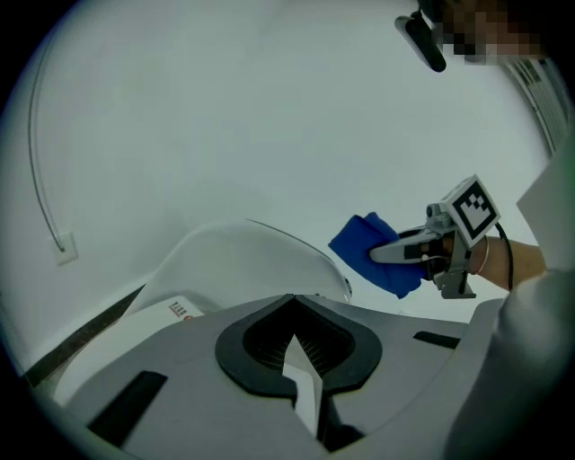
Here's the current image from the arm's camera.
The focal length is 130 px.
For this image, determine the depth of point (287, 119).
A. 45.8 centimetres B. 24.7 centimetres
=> A.
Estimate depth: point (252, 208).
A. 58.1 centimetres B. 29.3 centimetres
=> A.
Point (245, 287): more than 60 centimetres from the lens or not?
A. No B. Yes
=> A.
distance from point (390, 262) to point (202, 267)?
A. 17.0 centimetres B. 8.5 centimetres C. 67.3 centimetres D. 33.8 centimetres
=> D.
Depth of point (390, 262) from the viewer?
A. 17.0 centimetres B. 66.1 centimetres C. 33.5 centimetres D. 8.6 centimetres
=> A.
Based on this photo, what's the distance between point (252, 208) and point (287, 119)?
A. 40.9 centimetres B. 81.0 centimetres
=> A.
